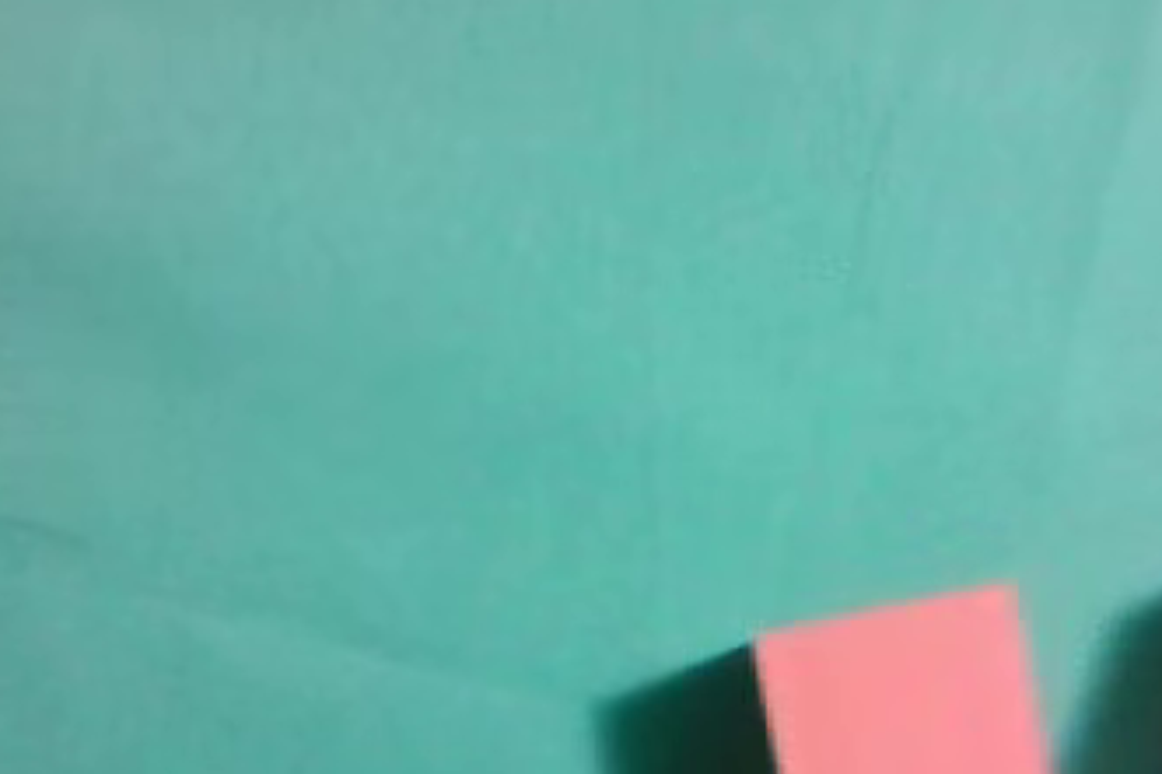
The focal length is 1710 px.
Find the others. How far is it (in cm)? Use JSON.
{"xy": [904, 733], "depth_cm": 19.9}
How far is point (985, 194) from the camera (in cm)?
22.6
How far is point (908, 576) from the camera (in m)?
0.23
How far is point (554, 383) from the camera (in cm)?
23.0
